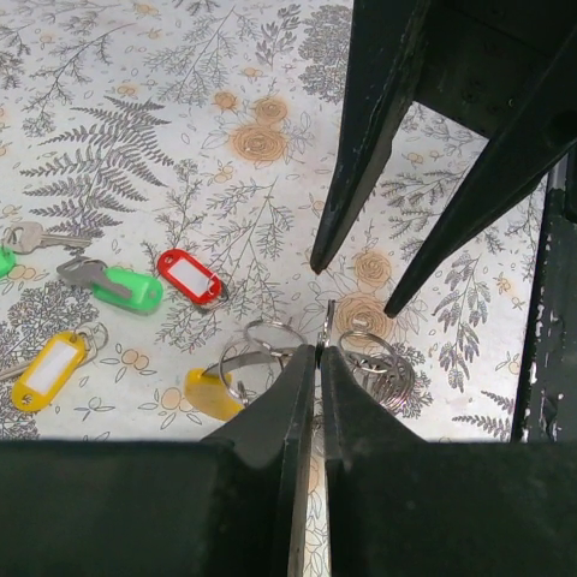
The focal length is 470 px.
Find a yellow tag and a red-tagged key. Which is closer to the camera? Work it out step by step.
Yellow tag: pixel (61, 355), depth ≈ 26.4 cm
Red-tagged key: pixel (178, 267), depth ≈ 30.5 cm
Depths: 26.4 < 30.5
Closer: yellow tag
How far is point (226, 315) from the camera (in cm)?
29.5
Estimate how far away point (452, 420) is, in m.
0.281
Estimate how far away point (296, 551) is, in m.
0.069
